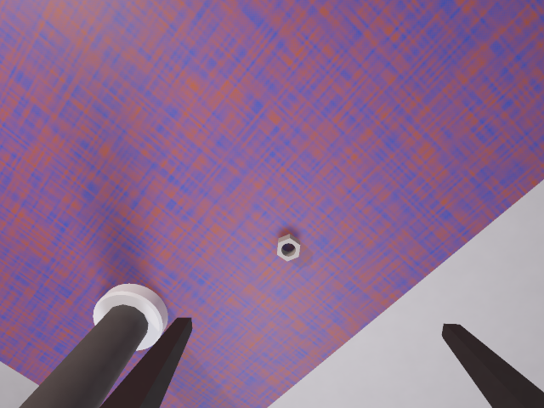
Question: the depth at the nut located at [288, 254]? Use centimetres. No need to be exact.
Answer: 33

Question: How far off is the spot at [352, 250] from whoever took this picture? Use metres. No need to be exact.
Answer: 0.33

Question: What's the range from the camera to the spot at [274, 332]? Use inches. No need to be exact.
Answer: 15

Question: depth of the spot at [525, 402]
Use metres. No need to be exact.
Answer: 0.06

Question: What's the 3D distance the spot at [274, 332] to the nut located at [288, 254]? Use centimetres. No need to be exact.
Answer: 12

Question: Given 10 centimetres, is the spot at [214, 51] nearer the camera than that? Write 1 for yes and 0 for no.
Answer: 0

